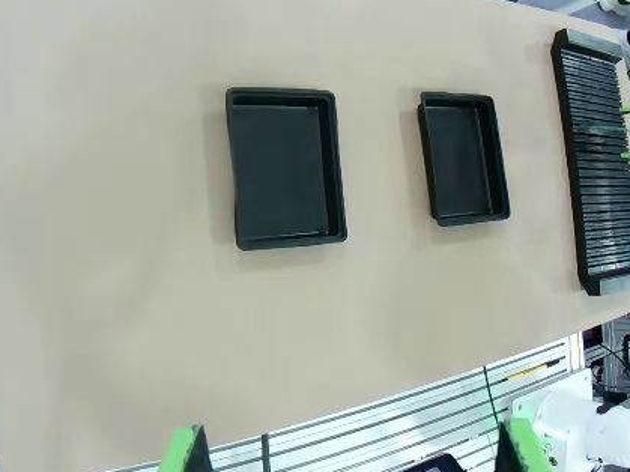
camera to the spot at pixel <567, 236> distance pls
Answer in centimetres.

87.0 cm.

I'd like to know the distance between the spot at pixel <119, 223> and the spot at pixel <145, 199>. Answer in centimetres.

4.0 cm.

depth from camera for the spot at pixel <145, 199>
Answer in centimetres.

59.3 cm.

